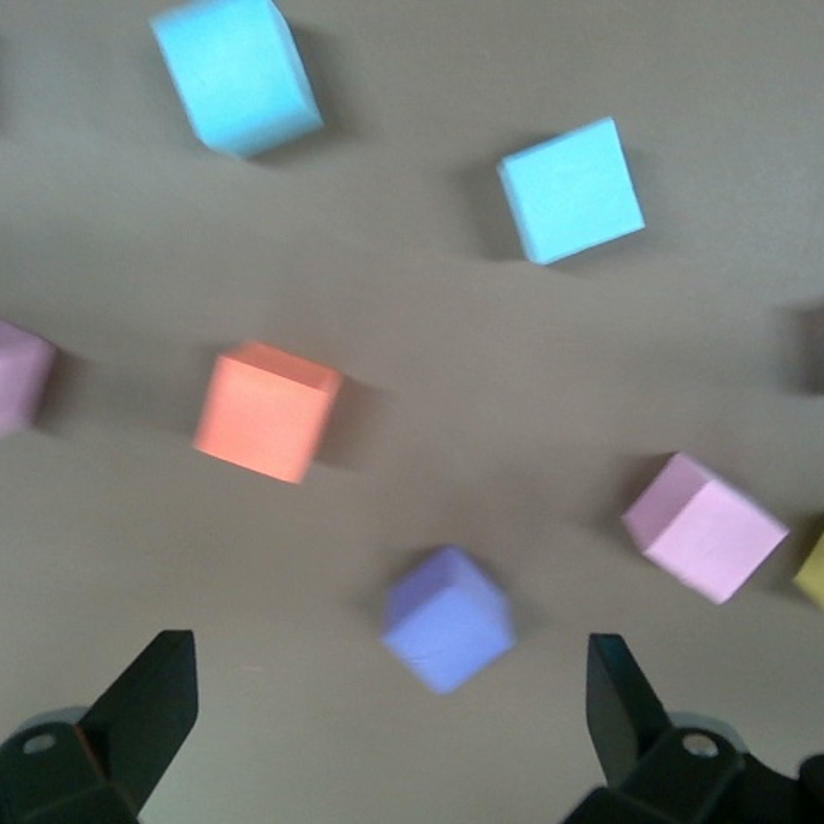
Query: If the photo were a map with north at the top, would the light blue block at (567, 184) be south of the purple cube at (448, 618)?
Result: no
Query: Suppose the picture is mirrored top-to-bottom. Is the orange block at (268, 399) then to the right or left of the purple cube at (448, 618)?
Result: left
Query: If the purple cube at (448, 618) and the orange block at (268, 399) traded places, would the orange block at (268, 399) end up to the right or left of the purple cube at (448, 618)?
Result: right
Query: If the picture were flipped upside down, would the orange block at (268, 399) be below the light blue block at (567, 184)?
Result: no
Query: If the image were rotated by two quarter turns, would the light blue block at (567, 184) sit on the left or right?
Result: left
